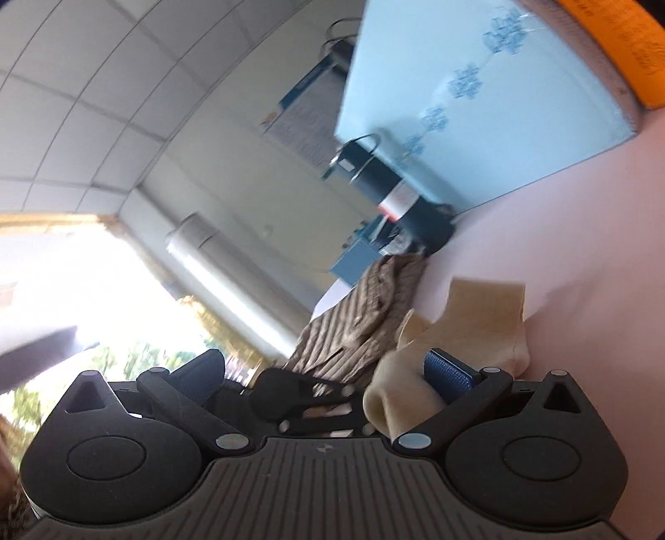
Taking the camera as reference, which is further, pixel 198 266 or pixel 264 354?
pixel 264 354

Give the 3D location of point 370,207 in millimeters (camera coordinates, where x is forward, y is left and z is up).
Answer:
(2437, -384, 562)

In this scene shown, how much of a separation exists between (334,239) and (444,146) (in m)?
2.117

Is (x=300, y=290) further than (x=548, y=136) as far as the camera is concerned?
Yes

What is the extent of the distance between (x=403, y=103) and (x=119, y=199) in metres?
2.915

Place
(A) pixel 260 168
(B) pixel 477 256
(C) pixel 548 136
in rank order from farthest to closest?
(A) pixel 260 168 → (B) pixel 477 256 → (C) pixel 548 136

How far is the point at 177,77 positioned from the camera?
73.43 inches

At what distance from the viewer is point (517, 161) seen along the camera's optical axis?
0.284 metres

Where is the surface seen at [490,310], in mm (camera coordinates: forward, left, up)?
(158, -95, -19)

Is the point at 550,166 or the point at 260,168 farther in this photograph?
the point at 260,168

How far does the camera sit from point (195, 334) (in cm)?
257.1

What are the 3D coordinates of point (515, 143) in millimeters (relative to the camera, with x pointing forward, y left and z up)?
(262, -205, 143)

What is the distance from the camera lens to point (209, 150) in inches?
95.82

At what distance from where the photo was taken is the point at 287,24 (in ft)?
7.203

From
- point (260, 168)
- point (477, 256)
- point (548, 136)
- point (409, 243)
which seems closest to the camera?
point (548, 136)

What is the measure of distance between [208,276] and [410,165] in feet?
6.246

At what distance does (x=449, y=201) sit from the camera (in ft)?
1.574

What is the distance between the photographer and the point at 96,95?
1363 millimetres

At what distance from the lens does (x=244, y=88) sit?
7.643 feet

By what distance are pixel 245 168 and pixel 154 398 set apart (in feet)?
8.636

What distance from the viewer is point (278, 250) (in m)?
2.517

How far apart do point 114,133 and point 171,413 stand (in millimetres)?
2581

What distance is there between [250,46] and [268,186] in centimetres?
139.3
